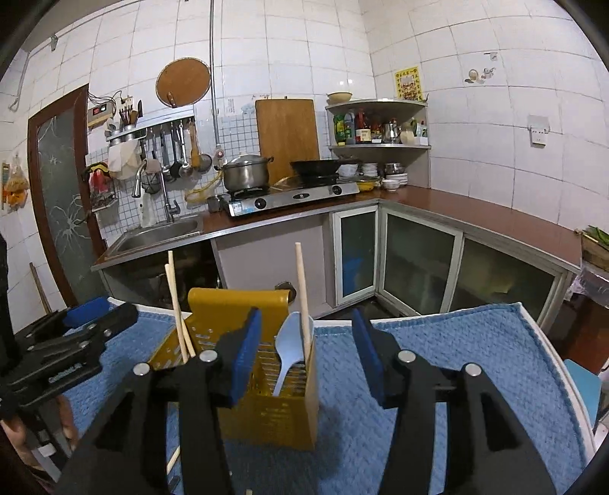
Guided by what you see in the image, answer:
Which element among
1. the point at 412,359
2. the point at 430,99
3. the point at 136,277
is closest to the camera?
the point at 412,359

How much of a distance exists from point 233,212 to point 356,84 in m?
1.51

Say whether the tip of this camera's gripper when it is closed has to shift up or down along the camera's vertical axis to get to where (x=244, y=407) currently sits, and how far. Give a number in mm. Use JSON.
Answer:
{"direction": "down", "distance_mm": 90}

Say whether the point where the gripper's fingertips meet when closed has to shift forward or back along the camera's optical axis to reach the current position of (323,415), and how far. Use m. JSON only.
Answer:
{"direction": "forward", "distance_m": 0.105}

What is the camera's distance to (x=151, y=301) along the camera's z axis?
122.5cm

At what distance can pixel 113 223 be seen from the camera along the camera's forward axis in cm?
116.5

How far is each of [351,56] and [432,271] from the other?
1793 mm

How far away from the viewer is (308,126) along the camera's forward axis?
4.940ft

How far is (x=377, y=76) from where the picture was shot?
1548 mm

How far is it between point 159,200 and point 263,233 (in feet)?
2.54

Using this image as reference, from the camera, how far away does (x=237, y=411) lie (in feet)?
0.52

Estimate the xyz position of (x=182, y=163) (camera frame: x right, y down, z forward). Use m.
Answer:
(-0.711, -0.502, 1.165)

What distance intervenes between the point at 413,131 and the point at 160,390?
5.758ft

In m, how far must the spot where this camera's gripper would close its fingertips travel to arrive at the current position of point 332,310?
1.34

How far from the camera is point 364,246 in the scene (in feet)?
4.39

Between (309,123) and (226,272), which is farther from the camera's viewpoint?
(309,123)

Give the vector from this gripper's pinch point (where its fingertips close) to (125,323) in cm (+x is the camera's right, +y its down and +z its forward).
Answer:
(-13.7, 1.9, 0.4)

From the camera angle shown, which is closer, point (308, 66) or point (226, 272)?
point (226, 272)

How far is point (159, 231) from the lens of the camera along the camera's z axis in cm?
106.6

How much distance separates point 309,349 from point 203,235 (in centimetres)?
86.6

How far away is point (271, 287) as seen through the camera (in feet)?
4.02

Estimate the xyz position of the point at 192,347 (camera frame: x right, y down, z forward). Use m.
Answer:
(-0.128, 0.111, 0.230)

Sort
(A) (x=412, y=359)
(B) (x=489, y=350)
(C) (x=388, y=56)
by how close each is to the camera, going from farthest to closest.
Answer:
(C) (x=388, y=56) → (B) (x=489, y=350) → (A) (x=412, y=359)

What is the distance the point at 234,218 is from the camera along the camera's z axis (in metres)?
1.10

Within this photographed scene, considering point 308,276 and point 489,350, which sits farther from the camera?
point 308,276

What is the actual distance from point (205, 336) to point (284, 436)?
13.6 cm

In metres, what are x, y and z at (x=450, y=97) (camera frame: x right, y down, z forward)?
(0.951, -1.002, 1.069)
